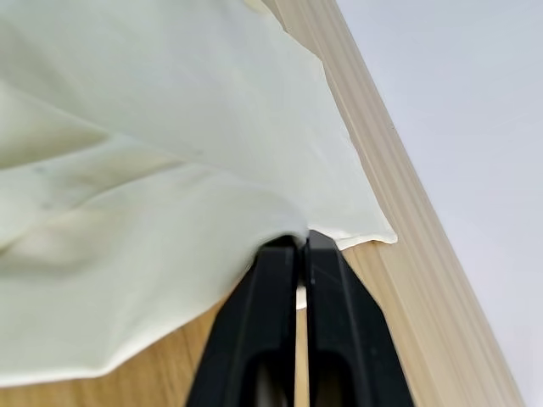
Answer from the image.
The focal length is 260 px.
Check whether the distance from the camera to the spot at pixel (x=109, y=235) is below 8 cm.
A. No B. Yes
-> A
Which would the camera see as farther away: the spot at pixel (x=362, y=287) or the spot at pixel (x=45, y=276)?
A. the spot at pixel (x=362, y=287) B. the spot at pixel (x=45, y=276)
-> B
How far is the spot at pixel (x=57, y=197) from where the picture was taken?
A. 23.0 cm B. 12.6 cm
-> B
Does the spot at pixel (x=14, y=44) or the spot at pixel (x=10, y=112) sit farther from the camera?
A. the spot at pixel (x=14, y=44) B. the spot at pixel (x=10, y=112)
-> A
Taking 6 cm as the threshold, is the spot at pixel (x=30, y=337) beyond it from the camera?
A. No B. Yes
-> B
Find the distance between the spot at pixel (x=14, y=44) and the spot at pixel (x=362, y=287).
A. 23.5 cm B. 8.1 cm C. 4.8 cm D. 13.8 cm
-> A
